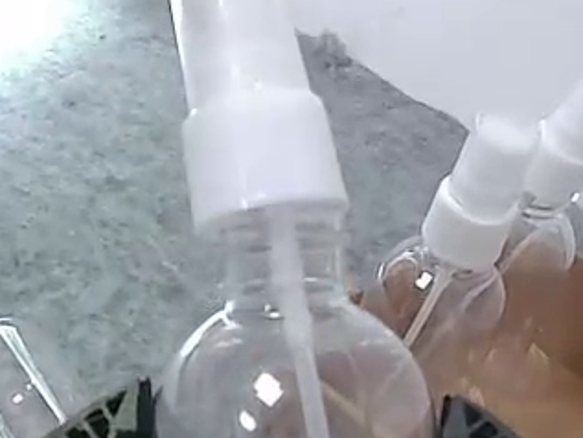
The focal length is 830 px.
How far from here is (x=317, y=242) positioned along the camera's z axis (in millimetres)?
120

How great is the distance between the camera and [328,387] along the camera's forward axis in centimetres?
11.7

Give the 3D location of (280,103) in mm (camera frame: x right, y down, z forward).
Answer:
(-2, -16, 119)

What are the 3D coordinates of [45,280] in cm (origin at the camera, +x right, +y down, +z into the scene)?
(-9.7, 2.4, 32.2)

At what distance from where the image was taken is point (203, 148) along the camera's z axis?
0.392 ft

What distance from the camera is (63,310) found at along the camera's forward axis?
311mm

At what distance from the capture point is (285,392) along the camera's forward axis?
0.116m

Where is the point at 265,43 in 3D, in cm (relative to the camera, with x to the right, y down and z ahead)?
(-0.4, -2.6, 12.5)

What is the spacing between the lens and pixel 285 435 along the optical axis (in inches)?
4.54

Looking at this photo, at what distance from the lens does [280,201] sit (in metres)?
0.113

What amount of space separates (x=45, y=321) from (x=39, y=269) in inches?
1.12

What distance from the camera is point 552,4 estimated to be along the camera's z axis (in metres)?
0.535

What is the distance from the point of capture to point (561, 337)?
37.8 centimetres

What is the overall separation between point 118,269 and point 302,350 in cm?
22.8

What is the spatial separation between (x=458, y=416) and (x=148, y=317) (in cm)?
20.9
